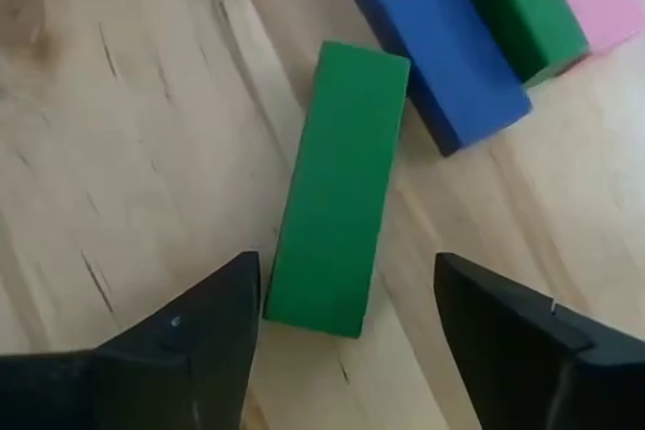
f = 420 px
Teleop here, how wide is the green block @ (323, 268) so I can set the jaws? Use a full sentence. The estimated width of the green block @ (323, 268) is 2.4cm.
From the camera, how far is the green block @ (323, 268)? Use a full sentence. The range from the camera to the green block @ (323, 268) is 10.4cm.
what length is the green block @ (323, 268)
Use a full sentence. The object referred to as the green block @ (323, 268) is roughly 7.3cm long.
